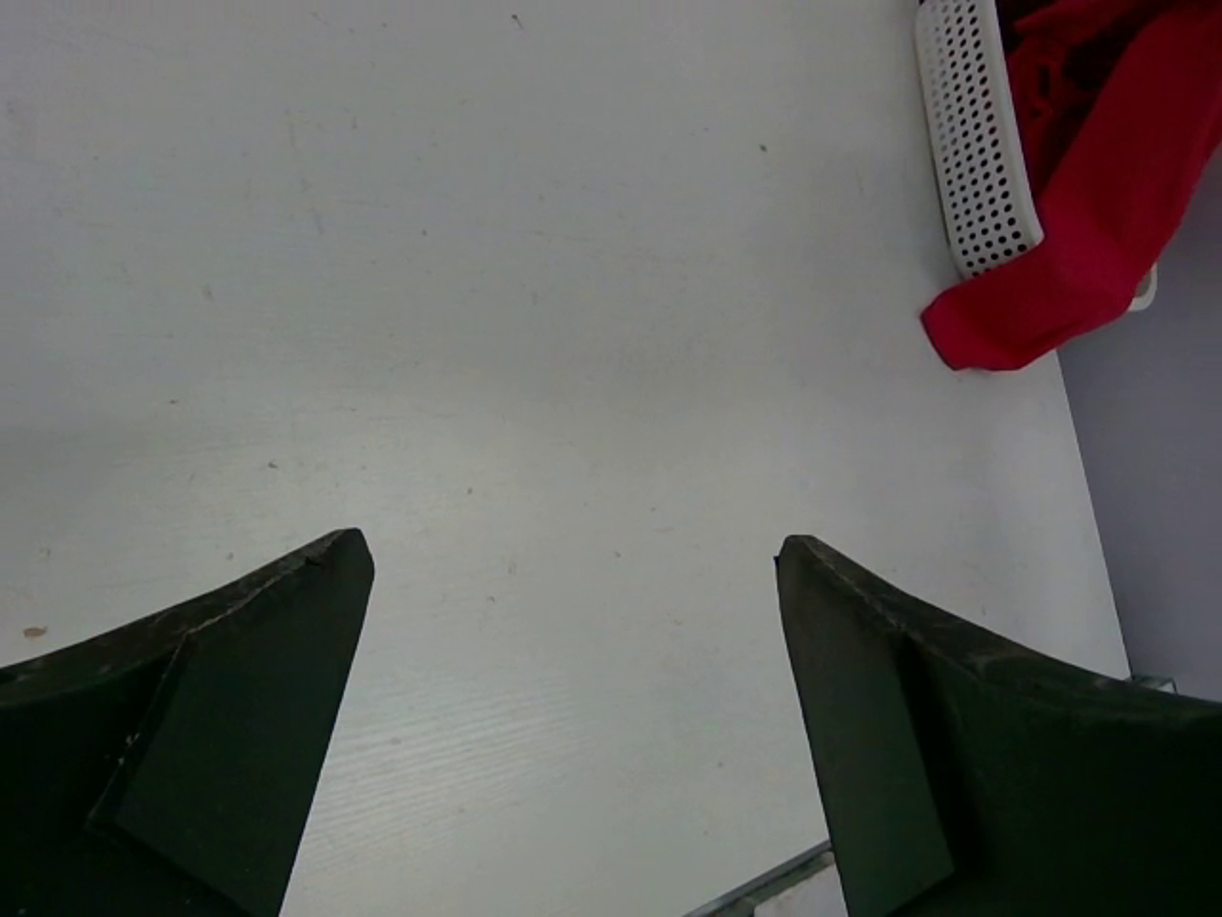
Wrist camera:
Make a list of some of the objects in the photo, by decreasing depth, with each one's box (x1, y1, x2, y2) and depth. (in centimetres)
- red cloth: [1006, 0, 1167, 201], 66.9 cm
- white perforated plastic basket: [916, 0, 1044, 277], 63.1 cm
- red cloth: [922, 0, 1222, 371], 58.0 cm

